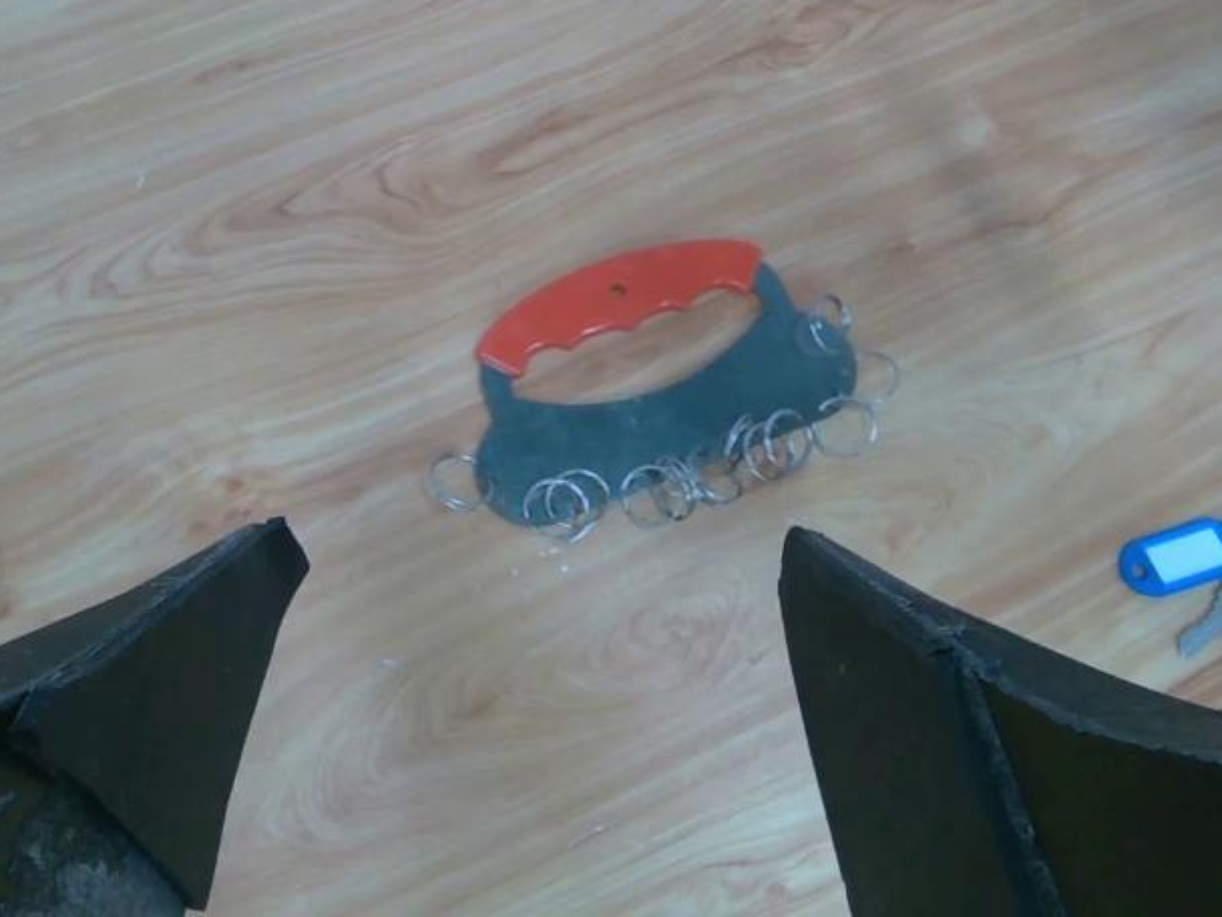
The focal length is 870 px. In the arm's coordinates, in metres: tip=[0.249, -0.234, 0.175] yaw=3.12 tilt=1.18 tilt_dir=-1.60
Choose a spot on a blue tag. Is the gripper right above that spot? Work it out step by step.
Blue tag: pixel (1186, 556)
Where the gripper would land: (512, 622)
Error right in the picture ≈ 0.251 m
Error up in the picture ≈ 0.027 m
Picture right, in the arm's axes = (cos(yaw), sin(yaw)) = (cos(3.12), sin(3.12)) = (-1.000, 0.022)
Picture up, in the arm's axes = (-sin(yaw), cos(yaw)) = (-0.022, -1.000)
Move = error right * picture right + error up * picture up = 0.251 * (-1.000, 0.022) + 0.027 * (-0.022, -1.000) = (-0.252, -0.021) m
Goal = tip + move = (0.249, -0.234) + (-0.252, -0.021) = (-0.003, -0.255) m
Distance to move = sqrt((-0.252)^2 + (-0.021)^2) = 0.253 m
Lined up (within 0.02 m)? 0.253 >= 0.02, so no
